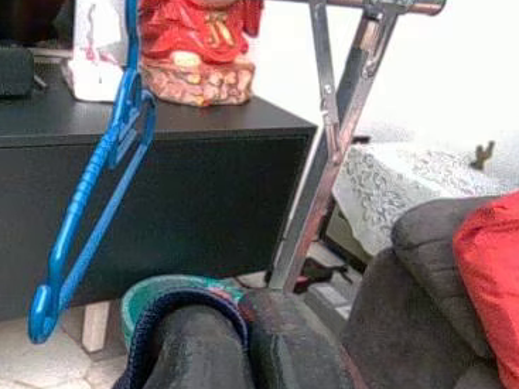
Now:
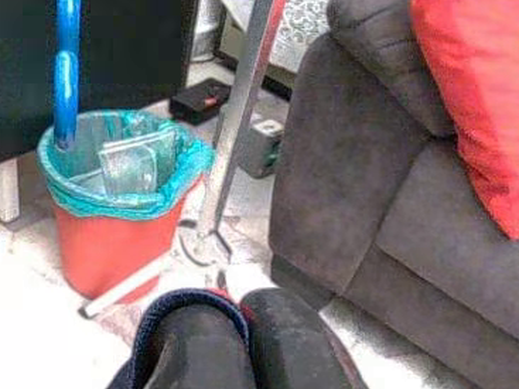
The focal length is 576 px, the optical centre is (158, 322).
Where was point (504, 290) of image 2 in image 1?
out of view
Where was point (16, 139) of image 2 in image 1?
[108, 289]
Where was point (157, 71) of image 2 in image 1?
[247, 250]
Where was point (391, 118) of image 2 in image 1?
[441, 332]
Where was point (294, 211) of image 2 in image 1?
out of view
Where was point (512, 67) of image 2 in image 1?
out of view
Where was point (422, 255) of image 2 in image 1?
out of view
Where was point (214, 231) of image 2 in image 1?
out of view
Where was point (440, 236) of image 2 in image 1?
out of view
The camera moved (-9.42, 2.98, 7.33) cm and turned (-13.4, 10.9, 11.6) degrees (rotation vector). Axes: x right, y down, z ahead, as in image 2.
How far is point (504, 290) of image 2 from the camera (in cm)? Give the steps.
Match in image 1: out of view, so can't triangulate
Estimated depth ~ 75.1 cm
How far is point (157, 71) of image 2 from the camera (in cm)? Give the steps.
Match in image 1: (247, 250)
Lens distortion: small
Without the rotation = (247, 250) rotated by (13.4, -10.9, -11.6) degrees = (108, 102)
Shift in x = 108 - 157 = -49 px
Pixels from centre = 108 - 158 = -50 px
Depth = (focal length * move right - pixels from centre * move ahead) / shift = (576 * (-9.42) - (-50) * 7.33) / (-49) = (-5425.92 - (-366.5)) / (-49) = -5059.42 / (-49) = 103.3 cm
